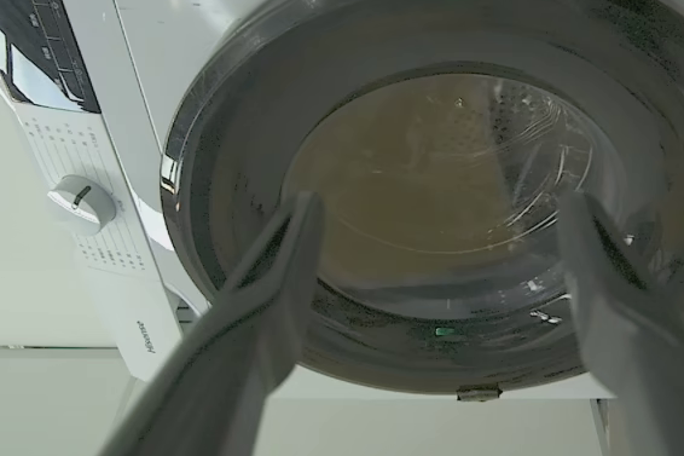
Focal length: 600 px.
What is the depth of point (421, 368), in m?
0.636
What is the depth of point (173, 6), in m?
0.415
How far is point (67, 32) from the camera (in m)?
0.433
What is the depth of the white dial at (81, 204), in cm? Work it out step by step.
Physical span ≈ 5.3 cm
Endpoints: (59, 182), (103, 225)
Span in the image = sqrt((103 - 59)^2 + (225 - 182)^2) = 62 px
Distance from the camera = focal length * physical span / span in the image = 600 * 5.3 / 62 = 51.3 cm
